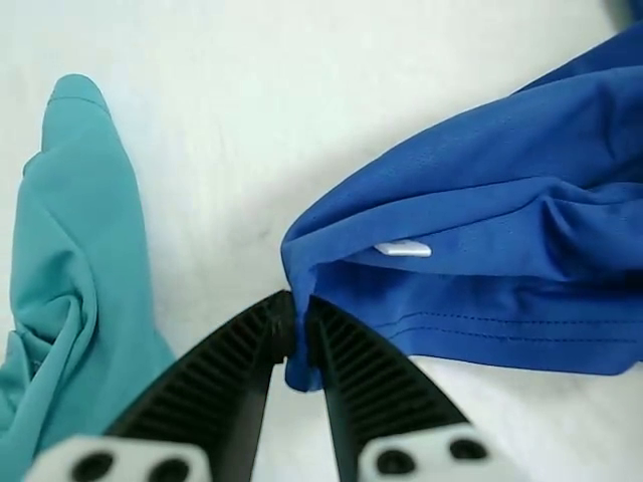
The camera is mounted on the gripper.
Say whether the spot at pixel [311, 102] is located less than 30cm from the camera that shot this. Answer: yes
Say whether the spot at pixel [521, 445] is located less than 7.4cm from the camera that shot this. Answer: no
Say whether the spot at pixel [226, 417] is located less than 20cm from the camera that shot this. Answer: yes
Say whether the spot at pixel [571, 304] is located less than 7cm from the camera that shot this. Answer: no
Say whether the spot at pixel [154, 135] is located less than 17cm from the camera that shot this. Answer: no
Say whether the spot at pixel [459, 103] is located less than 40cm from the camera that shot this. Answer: yes
